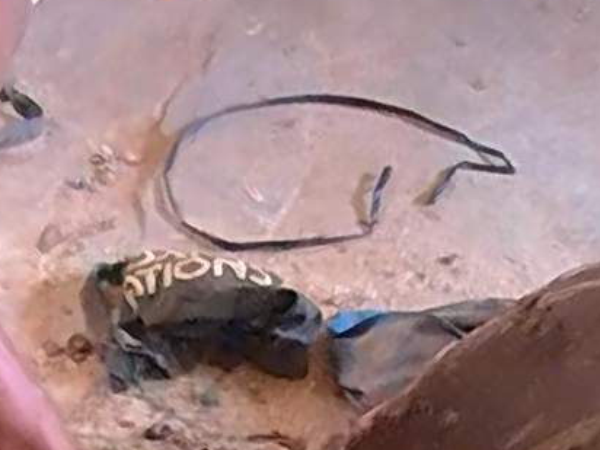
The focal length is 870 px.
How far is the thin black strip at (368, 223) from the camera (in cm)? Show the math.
Endpoints: (160, 199), (513, 162)
Actual size: about 37.2 cm
Apparent size = sqrt((513 - 160)^2 + (199 - 162)^2) = 355 px
Distance = focal length * actual size / apparent size = 870 * 37.2 / 355 = 91.2 cm
